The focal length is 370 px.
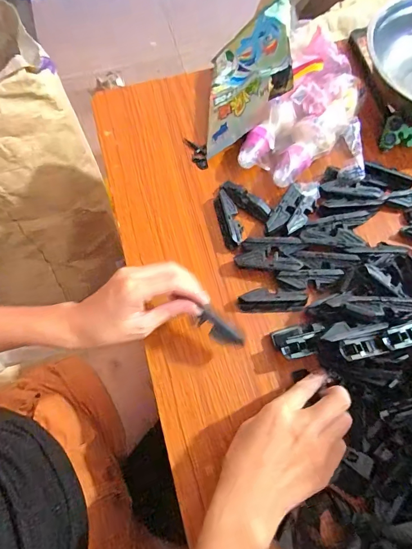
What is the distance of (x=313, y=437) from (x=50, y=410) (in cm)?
32.8

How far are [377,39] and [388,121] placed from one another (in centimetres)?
11.5

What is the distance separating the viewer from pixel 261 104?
40.5 cm

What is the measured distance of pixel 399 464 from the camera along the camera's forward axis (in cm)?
31.7

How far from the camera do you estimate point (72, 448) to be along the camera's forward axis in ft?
1.45

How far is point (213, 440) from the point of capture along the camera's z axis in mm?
349

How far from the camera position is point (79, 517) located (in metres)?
0.41

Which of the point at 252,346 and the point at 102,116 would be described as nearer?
the point at 252,346

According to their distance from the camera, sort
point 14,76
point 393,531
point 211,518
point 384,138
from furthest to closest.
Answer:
point 14,76
point 384,138
point 393,531
point 211,518

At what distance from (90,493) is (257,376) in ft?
0.82

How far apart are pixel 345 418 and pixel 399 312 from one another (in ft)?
0.39

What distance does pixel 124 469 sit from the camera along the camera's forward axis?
1.863ft

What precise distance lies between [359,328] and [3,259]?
730 millimetres

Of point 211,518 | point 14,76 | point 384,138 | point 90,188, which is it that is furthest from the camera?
point 90,188

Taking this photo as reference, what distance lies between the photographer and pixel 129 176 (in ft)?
1.50

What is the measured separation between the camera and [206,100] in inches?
19.14

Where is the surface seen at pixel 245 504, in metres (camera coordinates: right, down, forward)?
(0.028, 0.165, 0.261)

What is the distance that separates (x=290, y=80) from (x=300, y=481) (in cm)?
39.5

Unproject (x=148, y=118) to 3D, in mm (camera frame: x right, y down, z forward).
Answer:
(-77, -207, 485)

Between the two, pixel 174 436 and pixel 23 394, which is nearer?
pixel 174 436

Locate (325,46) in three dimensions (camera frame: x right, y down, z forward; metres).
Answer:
(0.143, -0.274, 0.439)

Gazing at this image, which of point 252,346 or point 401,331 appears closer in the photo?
point 401,331

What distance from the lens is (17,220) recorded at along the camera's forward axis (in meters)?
0.69
